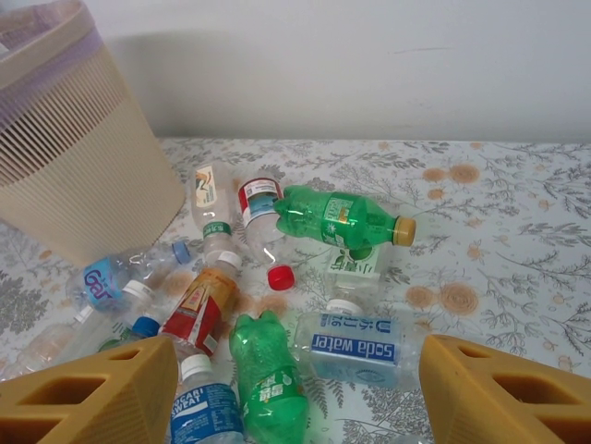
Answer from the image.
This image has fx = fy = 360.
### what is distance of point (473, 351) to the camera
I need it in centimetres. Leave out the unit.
8.1

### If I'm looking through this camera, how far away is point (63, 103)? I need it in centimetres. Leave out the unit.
39.8

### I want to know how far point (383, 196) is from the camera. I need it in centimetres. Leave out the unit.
52.5

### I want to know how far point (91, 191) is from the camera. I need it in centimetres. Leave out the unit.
46.0

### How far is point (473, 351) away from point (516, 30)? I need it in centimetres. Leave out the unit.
54.8

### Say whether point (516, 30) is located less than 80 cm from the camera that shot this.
Yep.

